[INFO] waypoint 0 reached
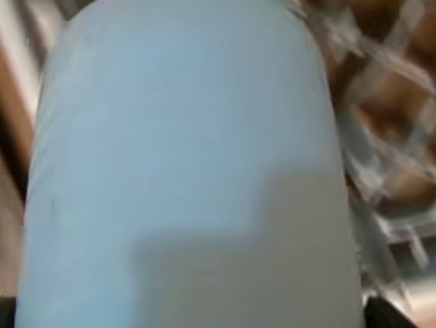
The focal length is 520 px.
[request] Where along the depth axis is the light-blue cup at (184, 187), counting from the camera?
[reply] 3.2 in
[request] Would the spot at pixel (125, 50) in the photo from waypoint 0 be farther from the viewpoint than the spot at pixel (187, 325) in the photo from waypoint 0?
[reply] yes
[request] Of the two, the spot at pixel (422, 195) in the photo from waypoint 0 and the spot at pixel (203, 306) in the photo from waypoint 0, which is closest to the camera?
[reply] the spot at pixel (203, 306) in the photo from waypoint 0
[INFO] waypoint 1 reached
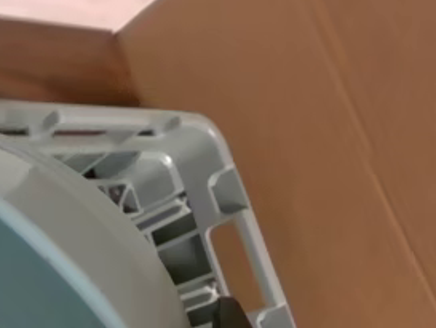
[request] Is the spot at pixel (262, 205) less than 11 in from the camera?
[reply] no
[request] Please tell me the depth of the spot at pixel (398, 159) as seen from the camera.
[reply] 13.6 in
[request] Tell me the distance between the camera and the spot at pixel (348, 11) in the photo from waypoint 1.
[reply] 13.9 in
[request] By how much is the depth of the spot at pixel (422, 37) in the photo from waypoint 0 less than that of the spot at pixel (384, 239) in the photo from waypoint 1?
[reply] 3.8 in
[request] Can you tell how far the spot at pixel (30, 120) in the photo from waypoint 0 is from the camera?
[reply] 11.3 in
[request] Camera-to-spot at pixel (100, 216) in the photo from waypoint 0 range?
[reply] 3.2 in
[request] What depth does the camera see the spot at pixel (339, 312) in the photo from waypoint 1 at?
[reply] 15.0 in
